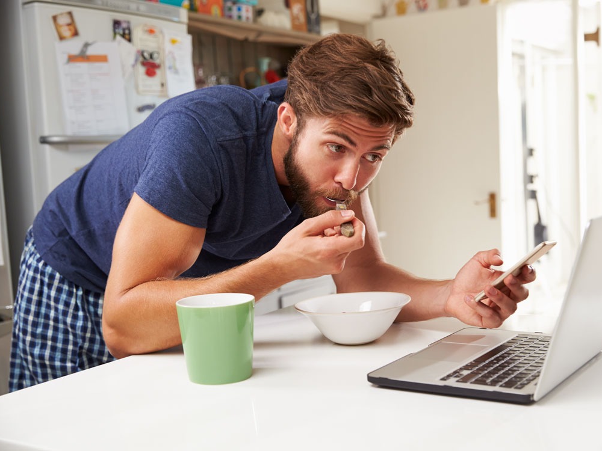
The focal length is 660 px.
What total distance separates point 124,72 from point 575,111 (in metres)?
2.61

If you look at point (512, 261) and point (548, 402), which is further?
point (512, 261)

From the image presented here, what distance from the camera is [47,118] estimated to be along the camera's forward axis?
2.13 m

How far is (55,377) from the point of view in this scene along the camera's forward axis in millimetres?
1383

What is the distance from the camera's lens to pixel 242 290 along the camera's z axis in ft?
3.36

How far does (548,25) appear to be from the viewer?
4866 millimetres

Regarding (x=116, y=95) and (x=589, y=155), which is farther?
(x=589, y=155)

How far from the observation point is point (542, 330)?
1094 mm

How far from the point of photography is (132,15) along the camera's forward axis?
234cm

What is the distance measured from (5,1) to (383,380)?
1935mm

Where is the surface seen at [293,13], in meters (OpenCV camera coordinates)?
(-0.04, -1.12, 3.50)

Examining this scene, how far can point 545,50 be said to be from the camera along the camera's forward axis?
4.94 metres

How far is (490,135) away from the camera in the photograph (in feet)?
12.4

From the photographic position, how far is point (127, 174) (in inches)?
48.7

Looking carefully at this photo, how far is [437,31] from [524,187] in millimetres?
1246

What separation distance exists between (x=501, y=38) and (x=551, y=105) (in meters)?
1.41

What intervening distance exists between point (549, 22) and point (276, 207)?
14.2 ft

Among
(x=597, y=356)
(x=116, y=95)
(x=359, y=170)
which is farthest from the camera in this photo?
(x=116, y=95)

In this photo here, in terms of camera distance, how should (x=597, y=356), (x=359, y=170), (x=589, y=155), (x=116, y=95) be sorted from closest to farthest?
(x=597, y=356) < (x=359, y=170) < (x=116, y=95) < (x=589, y=155)

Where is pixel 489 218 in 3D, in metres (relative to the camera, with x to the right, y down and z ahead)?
(1.09, -0.04, 3.83)

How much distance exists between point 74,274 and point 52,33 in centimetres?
110

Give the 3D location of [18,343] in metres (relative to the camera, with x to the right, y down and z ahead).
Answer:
(-0.61, 0.26, 1.44)

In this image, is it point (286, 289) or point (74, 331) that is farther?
point (286, 289)
